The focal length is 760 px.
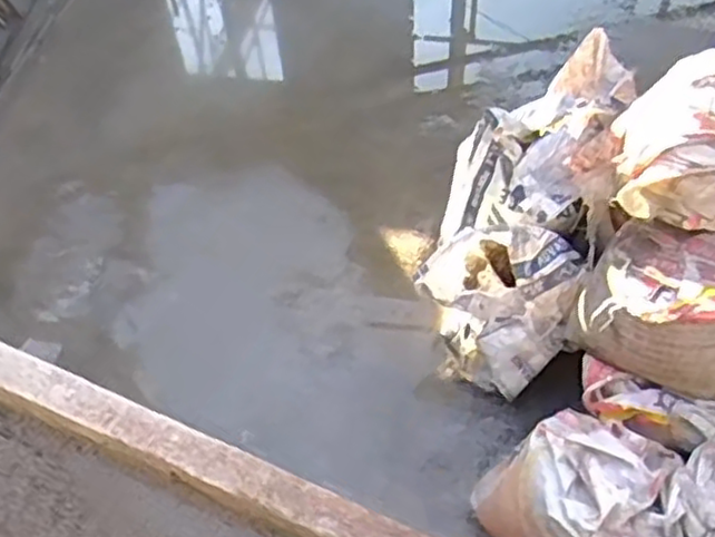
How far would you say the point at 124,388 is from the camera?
168.3cm

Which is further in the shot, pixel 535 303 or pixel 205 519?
pixel 535 303

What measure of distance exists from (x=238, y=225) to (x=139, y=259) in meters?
0.272

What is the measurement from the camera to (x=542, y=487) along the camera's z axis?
1.262 m

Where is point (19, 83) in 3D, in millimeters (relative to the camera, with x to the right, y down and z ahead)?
(-1030, -568, 2359)

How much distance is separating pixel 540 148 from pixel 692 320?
0.516 m

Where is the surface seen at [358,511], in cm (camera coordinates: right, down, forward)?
(0.1, 21.5, 69.1)

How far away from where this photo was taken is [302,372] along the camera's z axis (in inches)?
65.60

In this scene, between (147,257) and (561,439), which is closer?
(561,439)

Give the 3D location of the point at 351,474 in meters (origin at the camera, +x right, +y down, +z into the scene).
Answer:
(-0.011, 0.401, 1.523)

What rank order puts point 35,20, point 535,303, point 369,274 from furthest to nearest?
point 35,20 > point 369,274 > point 535,303

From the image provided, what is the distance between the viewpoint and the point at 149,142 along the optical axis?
7.395 ft

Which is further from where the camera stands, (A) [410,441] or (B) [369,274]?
(B) [369,274]

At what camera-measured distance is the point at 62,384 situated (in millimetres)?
742

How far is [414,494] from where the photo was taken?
1505 millimetres

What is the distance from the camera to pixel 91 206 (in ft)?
6.783

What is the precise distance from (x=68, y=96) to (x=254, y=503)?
190.3 cm

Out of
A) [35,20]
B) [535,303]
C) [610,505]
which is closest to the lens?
[610,505]

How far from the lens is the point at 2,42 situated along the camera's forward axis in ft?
8.435

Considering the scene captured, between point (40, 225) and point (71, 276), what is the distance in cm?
28.8

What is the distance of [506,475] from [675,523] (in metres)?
0.298

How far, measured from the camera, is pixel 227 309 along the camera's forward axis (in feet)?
5.840

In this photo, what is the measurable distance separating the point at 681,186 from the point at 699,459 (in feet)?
1.563
